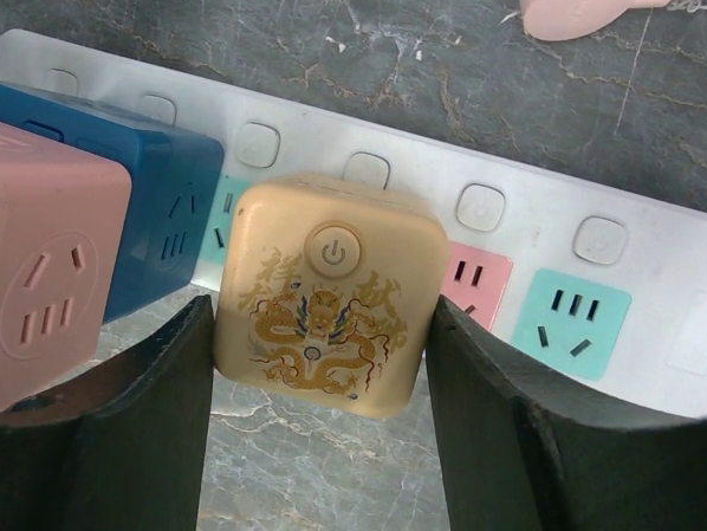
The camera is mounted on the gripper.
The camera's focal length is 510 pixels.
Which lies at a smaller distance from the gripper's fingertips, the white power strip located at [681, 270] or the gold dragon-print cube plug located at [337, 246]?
the gold dragon-print cube plug
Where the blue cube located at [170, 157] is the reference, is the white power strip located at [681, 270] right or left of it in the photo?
right
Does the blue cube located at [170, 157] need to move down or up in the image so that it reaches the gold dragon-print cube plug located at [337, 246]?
down
